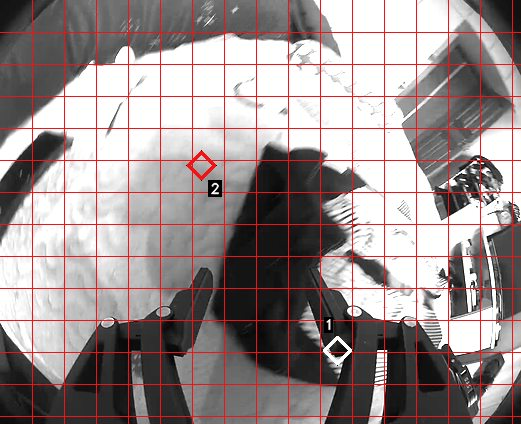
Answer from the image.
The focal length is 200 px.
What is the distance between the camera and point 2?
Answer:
Looking through the camera, point 2 is about 184 millimeters away.
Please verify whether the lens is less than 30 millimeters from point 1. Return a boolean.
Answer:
false
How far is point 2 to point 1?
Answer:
Straight-line distance, point 2 to point 1: 182 millimeters.
